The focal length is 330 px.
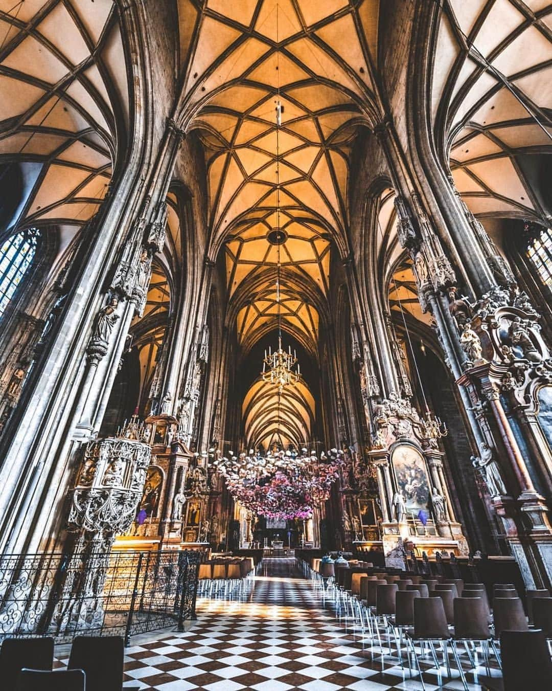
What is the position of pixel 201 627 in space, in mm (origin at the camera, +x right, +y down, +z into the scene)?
(-1237, 4683, 5566)

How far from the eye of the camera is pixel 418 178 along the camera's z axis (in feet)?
32.1

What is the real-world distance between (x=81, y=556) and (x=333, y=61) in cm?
1658

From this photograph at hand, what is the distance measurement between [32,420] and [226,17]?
46.6ft

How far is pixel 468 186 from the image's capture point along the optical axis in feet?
45.0

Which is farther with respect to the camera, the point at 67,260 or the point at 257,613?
the point at 67,260

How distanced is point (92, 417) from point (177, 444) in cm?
527

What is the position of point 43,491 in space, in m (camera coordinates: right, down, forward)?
(-3.79, 2.37, 5.45)

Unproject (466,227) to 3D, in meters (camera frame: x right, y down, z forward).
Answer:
(4.67, -2.89, 8.20)

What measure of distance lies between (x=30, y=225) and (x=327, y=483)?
1641 cm

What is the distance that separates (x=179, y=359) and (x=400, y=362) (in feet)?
29.1

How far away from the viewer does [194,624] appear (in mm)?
5789

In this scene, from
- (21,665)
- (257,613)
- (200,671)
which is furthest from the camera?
(257,613)

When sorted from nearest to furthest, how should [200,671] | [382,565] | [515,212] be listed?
[200,671]
[382,565]
[515,212]

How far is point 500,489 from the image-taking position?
604 centimetres

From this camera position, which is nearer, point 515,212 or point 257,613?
point 257,613

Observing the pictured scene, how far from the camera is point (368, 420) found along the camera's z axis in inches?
527

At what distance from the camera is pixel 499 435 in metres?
6.37

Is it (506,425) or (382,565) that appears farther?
(382,565)

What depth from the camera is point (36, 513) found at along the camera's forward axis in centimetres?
532

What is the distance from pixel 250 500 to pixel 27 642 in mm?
15258

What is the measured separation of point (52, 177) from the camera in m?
13.2

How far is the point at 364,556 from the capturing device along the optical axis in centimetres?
1039
